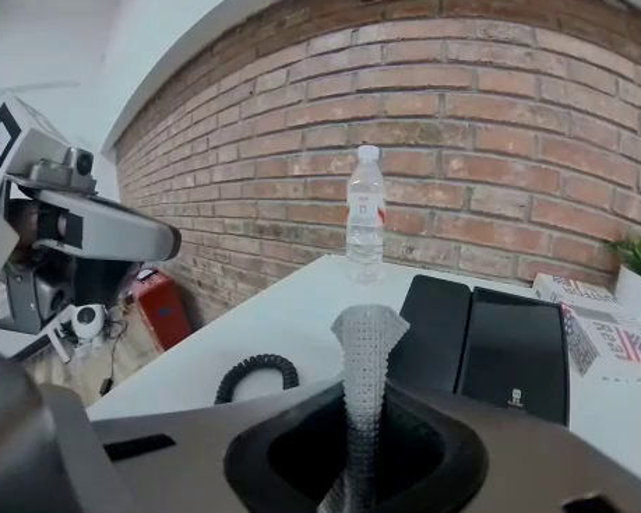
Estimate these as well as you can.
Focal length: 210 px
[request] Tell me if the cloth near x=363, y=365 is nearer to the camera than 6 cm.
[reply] no
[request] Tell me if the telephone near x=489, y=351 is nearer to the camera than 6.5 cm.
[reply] no
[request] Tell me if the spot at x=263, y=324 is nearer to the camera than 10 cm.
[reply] no
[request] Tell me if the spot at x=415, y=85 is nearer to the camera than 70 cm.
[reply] yes
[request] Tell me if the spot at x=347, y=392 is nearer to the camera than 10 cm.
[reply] yes
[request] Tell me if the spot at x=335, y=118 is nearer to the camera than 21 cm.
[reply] no
